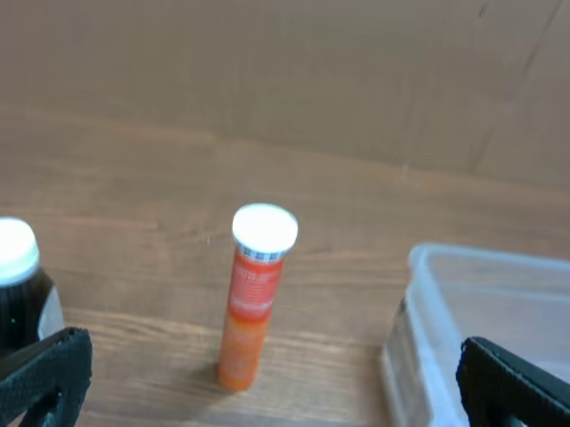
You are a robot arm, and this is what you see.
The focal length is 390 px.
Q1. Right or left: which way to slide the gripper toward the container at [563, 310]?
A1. right

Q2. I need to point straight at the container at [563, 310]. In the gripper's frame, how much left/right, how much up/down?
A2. 0.23 meters right / 0.13 meters down

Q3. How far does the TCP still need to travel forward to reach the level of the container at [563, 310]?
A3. 0.17 meters

